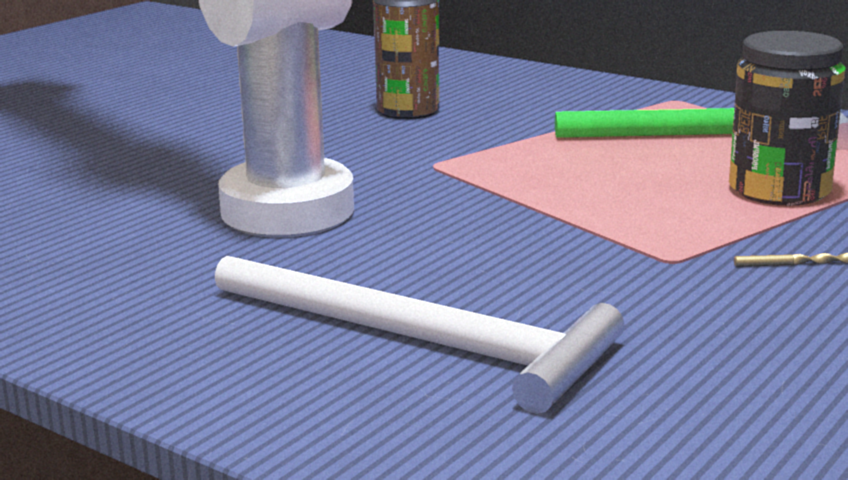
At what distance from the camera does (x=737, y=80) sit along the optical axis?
1076 millimetres

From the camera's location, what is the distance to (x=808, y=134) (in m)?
1.05

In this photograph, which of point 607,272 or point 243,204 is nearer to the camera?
point 607,272

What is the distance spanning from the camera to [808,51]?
1031mm

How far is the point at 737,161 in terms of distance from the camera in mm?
1089

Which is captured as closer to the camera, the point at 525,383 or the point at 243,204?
the point at 525,383

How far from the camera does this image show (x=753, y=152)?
106.9cm

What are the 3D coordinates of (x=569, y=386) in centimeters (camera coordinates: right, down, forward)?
(8.8, 8.8, 78.4)

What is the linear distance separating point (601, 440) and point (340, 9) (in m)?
0.44

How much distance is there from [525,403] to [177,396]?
21.4cm

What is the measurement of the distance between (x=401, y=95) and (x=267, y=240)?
0.34 metres

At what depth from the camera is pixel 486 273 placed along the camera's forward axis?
3.168 ft

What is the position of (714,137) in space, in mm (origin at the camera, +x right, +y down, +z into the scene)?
(280, -99, 1253)

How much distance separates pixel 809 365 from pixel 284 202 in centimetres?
42.2

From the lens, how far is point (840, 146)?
121.0cm

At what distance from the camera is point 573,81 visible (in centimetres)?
146.1

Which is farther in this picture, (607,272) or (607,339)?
(607,272)
